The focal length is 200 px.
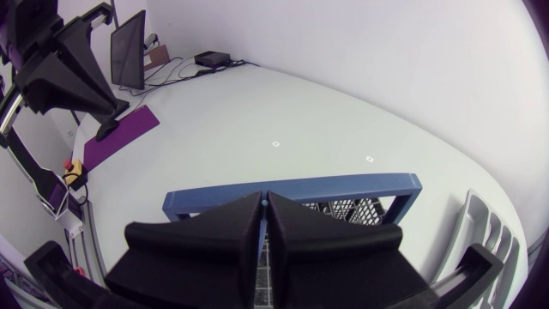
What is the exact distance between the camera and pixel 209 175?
0.42 meters

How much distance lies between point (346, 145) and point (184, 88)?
0.72m

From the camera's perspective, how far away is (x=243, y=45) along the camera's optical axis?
943 mm

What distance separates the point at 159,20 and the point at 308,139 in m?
2.15

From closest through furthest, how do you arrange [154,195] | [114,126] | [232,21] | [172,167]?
[154,195] → [172,167] → [114,126] → [232,21]

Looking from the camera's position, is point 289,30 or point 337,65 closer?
point 337,65

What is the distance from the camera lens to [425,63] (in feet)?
1.30

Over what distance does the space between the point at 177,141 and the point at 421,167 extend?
668 millimetres

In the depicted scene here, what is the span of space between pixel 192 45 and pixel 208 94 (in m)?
0.92

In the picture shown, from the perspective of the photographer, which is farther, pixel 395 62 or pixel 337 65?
pixel 337 65

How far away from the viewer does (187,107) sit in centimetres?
67.1

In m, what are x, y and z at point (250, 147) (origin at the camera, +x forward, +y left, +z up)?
(0.485, 0.041, -0.006)

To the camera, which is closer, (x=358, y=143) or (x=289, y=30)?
(x=358, y=143)

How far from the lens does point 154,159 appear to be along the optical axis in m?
0.47

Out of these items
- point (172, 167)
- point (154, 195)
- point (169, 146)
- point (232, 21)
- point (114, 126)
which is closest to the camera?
point (154, 195)

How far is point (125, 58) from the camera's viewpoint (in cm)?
76.5

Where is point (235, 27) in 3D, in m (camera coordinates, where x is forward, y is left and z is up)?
(0.899, 0.166, 0.629)

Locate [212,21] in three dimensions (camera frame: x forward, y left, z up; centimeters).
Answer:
(100.5, 33.7, 76.2)

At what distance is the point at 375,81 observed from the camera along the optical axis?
22.13 inches

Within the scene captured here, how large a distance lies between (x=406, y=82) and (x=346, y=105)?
0.22m

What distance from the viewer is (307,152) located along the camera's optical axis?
455 millimetres

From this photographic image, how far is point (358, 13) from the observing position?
466mm

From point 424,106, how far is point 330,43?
1.286 ft
